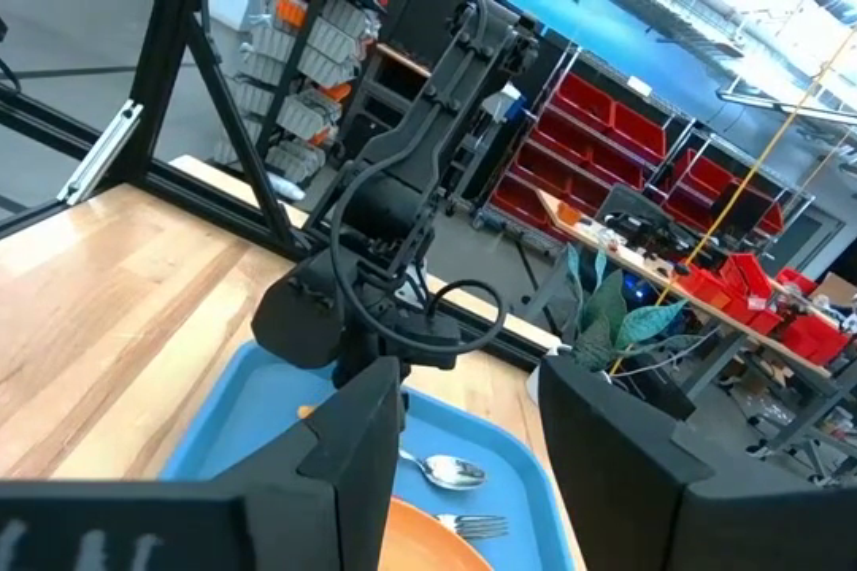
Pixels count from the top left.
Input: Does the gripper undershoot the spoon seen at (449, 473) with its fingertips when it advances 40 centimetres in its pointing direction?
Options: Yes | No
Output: No
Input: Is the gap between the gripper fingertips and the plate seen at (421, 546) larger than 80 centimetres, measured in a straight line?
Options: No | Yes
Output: No
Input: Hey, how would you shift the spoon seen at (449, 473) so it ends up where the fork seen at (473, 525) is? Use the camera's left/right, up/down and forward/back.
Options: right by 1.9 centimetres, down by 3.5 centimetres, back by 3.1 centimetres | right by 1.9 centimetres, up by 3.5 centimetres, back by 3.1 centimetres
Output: right by 1.9 centimetres, down by 3.5 centimetres, back by 3.1 centimetres
